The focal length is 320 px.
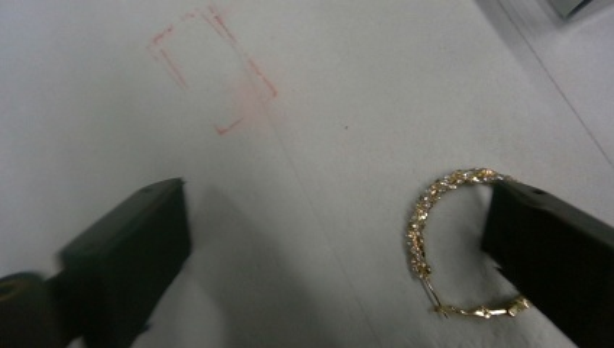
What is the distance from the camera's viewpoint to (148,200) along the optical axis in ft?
0.241

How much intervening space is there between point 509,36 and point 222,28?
100 mm

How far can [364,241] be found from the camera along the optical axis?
3.82 inches

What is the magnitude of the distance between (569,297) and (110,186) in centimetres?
12.5

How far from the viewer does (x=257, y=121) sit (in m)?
0.105

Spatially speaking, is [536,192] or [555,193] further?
[555,193]

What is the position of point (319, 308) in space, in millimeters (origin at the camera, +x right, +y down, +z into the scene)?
(4, 40, 95)

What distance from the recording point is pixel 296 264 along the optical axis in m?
0.097

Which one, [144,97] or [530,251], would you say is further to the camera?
[144,97]

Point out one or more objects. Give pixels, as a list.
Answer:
- gold hoop earring [435, 239]

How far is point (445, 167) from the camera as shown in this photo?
0.100 m

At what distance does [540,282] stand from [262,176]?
7.7 centimetres

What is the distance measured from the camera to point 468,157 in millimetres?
101

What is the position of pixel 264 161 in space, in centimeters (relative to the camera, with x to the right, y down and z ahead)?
(-1.4, -0.4, 10.2)

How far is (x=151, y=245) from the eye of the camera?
69 millimetres

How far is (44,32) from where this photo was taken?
11.1cm

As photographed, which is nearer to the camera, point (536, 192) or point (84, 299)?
point (84, 299)
